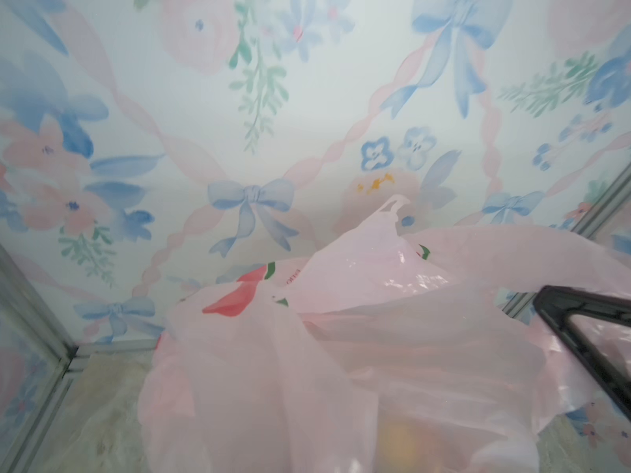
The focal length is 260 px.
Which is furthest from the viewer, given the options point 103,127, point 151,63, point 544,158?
point 544,158

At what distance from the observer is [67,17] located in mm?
322

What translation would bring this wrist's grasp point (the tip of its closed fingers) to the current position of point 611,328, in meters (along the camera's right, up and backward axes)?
(0.141, 0.009, -0.027)

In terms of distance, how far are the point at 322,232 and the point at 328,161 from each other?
145 mm

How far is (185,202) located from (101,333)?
0.401 meters

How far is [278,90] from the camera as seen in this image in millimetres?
393

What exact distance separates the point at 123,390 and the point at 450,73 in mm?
808

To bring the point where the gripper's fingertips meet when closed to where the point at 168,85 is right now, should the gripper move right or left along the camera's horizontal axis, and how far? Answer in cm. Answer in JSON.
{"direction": "left", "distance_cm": 20.2}

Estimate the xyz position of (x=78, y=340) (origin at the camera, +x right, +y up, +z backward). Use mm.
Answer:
(-523, -217, -626)

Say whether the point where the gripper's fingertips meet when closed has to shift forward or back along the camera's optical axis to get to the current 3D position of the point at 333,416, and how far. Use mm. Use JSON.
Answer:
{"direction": "back", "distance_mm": 21}

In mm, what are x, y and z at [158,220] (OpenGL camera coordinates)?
(-271, 26, -484)

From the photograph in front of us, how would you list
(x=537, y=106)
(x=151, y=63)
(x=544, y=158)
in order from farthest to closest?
1. (x=544, y=158)
2. (x=537, y=106)
3. (x=151, y=63)

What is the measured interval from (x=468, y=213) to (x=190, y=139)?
55.7cm

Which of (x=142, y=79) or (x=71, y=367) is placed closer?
(x=142, y=79)

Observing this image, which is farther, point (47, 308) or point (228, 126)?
point (47, 308)

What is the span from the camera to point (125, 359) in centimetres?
60.0

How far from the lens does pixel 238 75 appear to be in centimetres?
37.7

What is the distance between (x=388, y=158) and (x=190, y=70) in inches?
12.72

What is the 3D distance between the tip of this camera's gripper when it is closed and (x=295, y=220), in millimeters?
441

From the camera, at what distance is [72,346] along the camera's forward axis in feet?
2.026

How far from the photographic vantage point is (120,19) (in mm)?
329

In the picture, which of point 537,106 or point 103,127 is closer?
point 103,127

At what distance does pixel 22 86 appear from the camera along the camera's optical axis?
0.353 m

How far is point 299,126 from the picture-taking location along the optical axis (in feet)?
1.393

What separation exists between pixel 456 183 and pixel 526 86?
17.9 centimetres

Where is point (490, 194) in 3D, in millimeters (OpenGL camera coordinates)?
(378, 85, -543)

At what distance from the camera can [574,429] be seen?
0.611m
